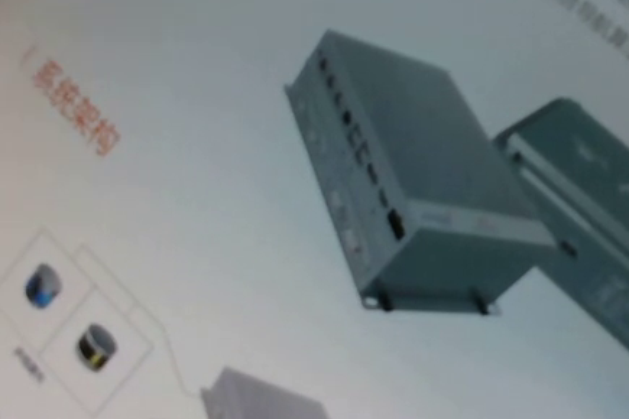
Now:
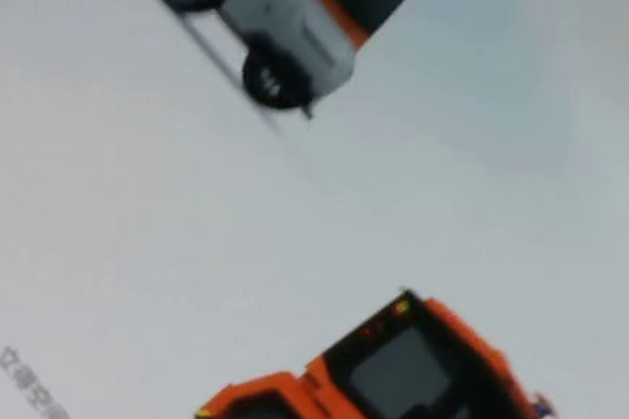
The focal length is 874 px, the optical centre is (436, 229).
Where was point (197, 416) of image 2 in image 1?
out of view
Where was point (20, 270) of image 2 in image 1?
out of view
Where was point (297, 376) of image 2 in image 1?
out of view
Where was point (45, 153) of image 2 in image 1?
out of view
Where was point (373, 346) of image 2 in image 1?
out of view
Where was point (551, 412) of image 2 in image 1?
out of view
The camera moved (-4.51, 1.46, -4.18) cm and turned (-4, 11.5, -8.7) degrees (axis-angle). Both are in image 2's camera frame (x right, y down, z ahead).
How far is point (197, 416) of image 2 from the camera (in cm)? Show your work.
Match in image 1: out of view, so can't triangulate
Depth ~ 18.1 cm
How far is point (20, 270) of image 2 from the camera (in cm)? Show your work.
Match in image 1: out of view, so can't triangulate
Depth ~ 18.6 cm
